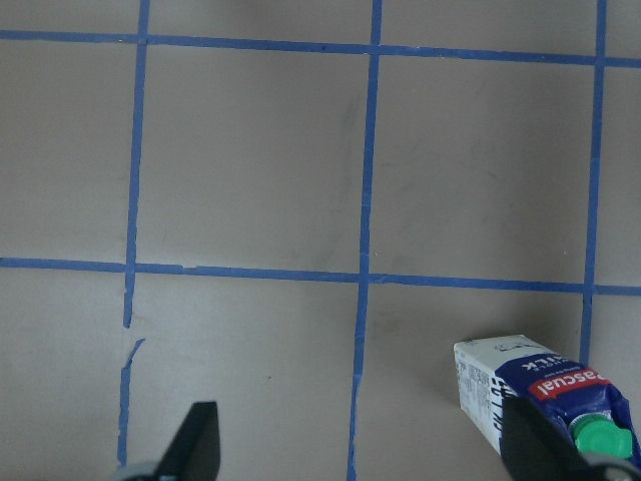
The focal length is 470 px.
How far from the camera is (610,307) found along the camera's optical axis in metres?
0.490

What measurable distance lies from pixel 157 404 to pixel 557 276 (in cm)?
44.1

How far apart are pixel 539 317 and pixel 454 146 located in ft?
0.657

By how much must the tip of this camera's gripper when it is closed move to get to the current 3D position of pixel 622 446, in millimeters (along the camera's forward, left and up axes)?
(137, -181, -75)

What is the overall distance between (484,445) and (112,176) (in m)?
0.482

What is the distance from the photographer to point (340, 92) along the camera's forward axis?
0.484 m

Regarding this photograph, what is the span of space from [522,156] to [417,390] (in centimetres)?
26.8

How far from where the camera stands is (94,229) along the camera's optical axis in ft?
1.595

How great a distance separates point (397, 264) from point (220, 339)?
0.201 metres

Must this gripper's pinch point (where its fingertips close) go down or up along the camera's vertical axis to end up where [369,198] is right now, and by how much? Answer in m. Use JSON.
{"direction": "up", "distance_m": 0.101}

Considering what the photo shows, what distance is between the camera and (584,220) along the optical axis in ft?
1.600

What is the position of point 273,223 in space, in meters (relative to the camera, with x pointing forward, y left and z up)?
(0.487, 0.051, 0.017)

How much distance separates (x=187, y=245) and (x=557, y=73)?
425mm

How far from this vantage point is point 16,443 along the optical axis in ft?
1.609

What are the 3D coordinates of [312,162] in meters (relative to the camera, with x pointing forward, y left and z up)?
(0.486, 0.010, 0.081)

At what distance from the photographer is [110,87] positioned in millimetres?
483

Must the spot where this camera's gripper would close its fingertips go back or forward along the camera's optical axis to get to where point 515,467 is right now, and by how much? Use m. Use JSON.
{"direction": "back", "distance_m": 0.025}

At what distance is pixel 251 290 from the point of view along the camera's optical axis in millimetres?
488

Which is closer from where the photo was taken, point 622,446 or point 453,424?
point 622,446

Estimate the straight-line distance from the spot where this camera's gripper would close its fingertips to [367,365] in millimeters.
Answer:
340

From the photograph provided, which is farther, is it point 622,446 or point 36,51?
point 36,51

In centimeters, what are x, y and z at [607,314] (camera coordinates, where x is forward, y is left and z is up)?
(49.0, -30.0, -7.8)

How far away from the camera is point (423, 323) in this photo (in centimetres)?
48.9

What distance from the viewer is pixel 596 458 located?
11.66 inches
